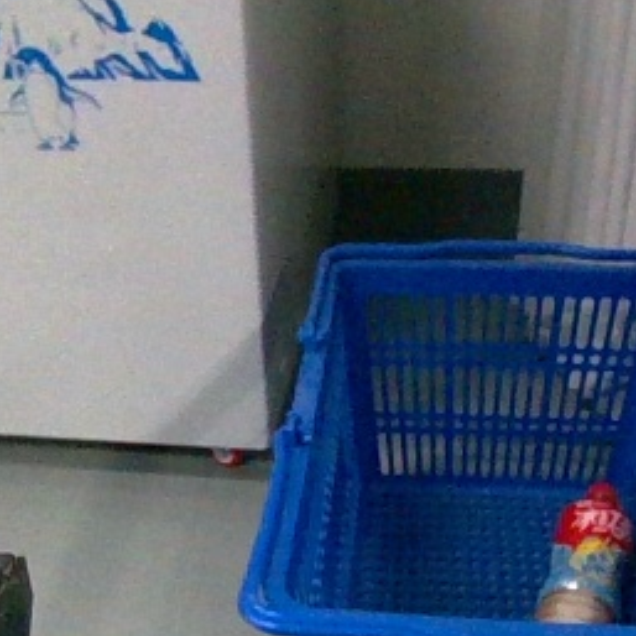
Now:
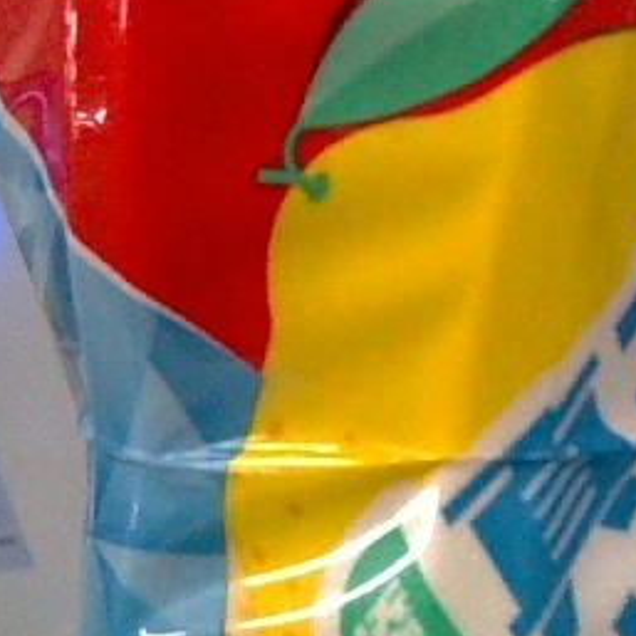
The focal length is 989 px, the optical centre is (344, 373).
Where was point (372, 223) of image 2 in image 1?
out of view
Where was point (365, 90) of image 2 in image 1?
out of view
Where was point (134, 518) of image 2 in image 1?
out of view
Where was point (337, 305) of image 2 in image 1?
out of view
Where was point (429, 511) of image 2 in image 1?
out of view
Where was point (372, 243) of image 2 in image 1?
out of view
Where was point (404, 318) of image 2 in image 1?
out of view
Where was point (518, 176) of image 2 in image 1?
out of view
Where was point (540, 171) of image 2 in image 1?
out of view
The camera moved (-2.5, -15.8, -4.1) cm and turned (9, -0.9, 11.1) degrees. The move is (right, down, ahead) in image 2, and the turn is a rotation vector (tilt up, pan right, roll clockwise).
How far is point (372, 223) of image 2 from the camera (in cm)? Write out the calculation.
In image 1: out of view, so can't triangulate
Depth by eye ≈ 6.4 cm
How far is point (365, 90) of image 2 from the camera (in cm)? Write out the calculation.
In image 1: out of view, so can't triangulate
Depth by eye ≈ 6.3 cm
